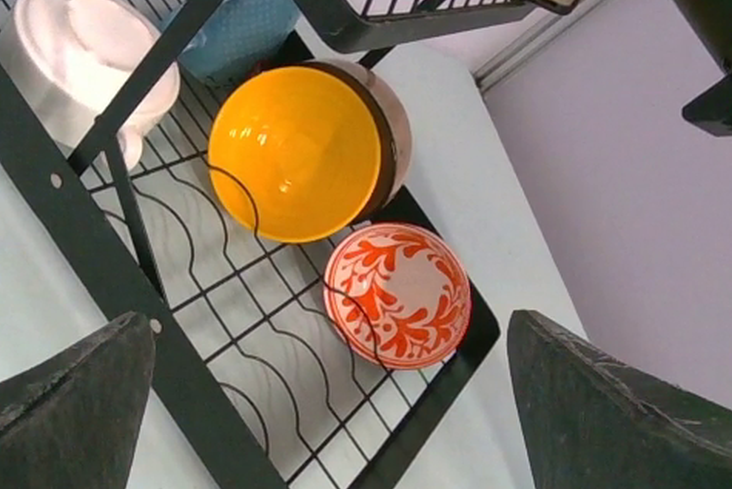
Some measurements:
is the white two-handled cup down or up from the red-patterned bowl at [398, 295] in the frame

Up

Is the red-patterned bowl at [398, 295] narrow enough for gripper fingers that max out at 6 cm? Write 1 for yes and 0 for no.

0

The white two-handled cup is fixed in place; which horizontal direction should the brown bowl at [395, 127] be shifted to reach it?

Left

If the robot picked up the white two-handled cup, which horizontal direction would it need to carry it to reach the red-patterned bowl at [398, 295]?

Right

